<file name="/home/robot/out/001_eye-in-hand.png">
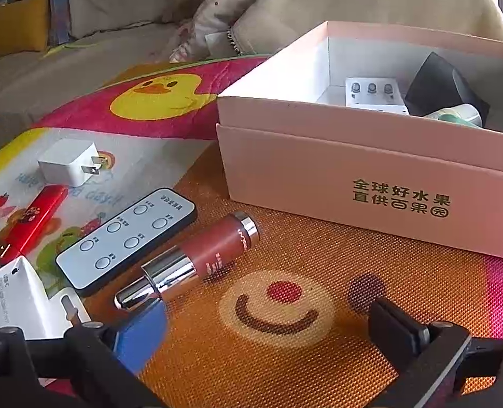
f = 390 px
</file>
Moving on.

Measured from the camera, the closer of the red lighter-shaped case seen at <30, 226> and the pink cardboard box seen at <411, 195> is the pink cardboard box.
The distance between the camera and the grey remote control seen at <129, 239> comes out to 0.203m.
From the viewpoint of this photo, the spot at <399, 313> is 0.111m away.
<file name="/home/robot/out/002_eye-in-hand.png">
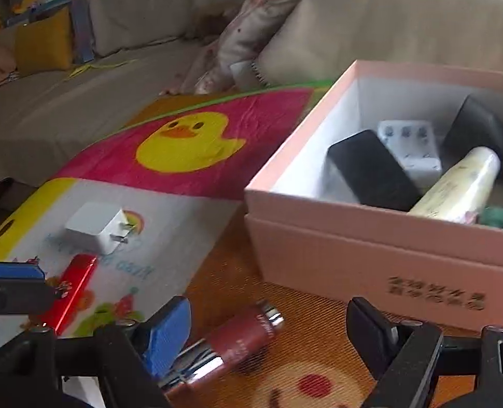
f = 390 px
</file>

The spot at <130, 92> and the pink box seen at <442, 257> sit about 0.800m from each other.
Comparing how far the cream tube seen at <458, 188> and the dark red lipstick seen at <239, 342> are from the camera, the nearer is the dark red lipstick.
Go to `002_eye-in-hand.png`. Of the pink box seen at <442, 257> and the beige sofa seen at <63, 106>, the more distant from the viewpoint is the beige sofa.
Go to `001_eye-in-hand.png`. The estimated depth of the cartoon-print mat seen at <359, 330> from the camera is 0.151m.
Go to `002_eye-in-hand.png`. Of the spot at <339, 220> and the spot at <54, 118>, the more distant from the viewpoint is the spot at <54, 118>.
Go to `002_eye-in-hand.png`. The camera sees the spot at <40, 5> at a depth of 1.485m.
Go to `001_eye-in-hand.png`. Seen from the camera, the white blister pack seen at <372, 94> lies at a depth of 0.316m.
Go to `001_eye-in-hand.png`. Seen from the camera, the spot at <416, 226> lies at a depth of 0.178m.
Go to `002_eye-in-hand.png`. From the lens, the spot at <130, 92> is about 0.813m away.
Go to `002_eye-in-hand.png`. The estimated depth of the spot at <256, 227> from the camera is 0.193m.
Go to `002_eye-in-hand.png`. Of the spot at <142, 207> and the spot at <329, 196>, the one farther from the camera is the spot at <142, 207>.
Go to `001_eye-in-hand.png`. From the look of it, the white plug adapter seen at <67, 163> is 0.257m from the camera.
